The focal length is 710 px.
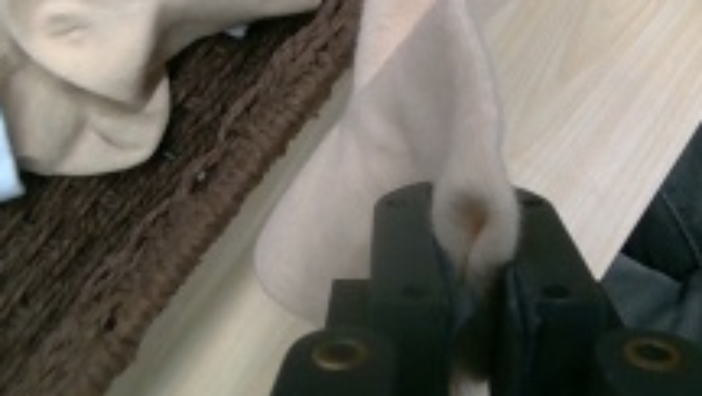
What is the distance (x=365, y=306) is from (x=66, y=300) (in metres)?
0.211

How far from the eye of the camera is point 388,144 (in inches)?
5.43

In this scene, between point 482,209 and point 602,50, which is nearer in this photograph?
point 482,209

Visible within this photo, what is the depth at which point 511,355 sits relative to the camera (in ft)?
0.270

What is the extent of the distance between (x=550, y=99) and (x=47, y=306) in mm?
225

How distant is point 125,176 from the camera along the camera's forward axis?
27.2 cm

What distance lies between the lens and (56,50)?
24.5 centimetres

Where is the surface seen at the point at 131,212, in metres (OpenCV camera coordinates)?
(-0.083, 0.006, 0.272)

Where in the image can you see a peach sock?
(417, 115)

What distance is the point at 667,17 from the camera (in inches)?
12.94

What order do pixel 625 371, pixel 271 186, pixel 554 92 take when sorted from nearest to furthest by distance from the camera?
pixel 625 371
pixel 271 186
pixel 554 92

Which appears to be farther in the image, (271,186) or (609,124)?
(609,124)

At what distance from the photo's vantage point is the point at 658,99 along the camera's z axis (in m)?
0.328

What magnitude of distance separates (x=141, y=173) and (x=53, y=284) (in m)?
0.052

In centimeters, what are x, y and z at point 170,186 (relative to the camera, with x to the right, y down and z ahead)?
(-6.9, -0.4, 27.6)

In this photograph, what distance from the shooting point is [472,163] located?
9.5 centimetres

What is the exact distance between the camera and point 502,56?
1.017 ft

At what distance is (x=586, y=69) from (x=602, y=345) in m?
0.271
